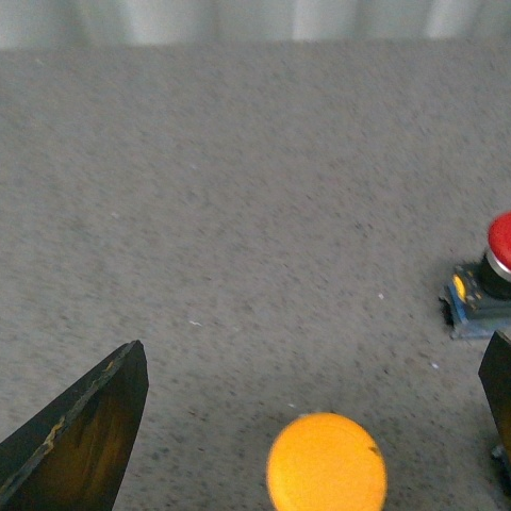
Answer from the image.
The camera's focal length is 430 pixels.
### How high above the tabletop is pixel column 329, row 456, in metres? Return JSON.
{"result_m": 0.079}

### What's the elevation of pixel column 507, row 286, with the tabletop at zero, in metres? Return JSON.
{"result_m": 0.053}

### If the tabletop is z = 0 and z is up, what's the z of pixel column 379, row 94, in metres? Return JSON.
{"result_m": 0.000}

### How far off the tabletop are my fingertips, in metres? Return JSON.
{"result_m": 0.129}

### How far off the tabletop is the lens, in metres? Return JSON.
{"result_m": 0.223}

